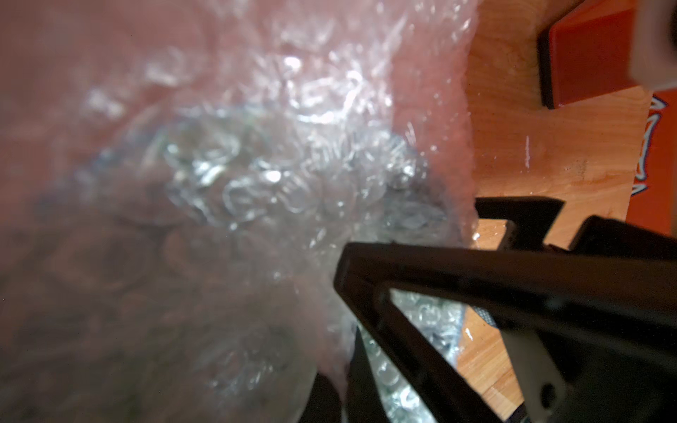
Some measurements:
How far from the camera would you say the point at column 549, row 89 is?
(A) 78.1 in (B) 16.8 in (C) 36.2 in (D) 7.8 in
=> D
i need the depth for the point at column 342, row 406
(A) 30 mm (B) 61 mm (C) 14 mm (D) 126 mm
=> B
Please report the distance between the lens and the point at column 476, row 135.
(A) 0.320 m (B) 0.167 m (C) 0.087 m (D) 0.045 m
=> B
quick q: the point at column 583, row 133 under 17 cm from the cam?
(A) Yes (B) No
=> B
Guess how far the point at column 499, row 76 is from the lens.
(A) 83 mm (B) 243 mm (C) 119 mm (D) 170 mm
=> D
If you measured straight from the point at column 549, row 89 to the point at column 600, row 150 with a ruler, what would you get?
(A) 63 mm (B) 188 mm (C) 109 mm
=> B
